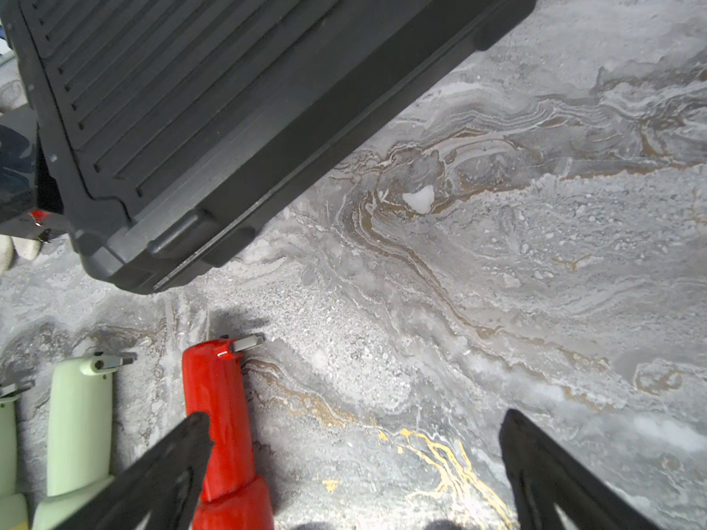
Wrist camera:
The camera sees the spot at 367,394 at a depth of 20 centimetres.
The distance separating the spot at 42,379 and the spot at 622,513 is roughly 41 centimetres.
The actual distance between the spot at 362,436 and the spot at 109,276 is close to 18 centimetres.
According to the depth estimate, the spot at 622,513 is 6 centimetres from the camera.
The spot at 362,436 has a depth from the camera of 20 centimetres.
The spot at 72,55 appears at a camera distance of 21 centimetres.
